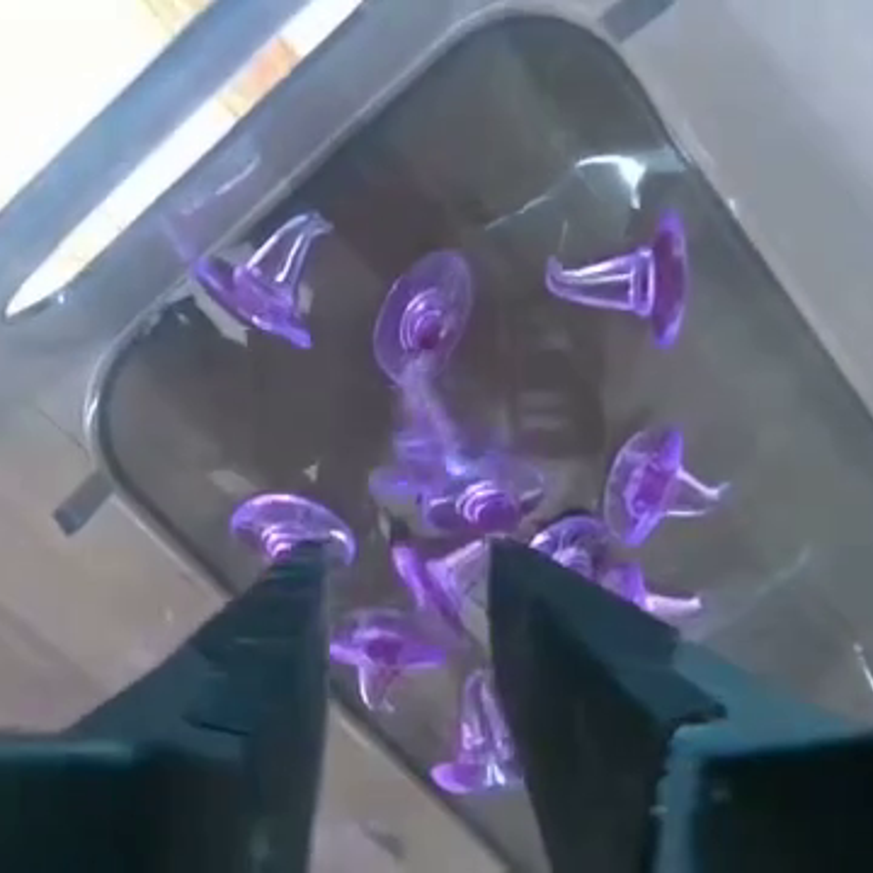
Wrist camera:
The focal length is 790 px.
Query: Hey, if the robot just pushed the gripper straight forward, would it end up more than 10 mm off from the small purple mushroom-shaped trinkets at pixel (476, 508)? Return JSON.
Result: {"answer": true}
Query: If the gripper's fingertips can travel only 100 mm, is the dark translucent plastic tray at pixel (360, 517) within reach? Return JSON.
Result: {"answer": true}
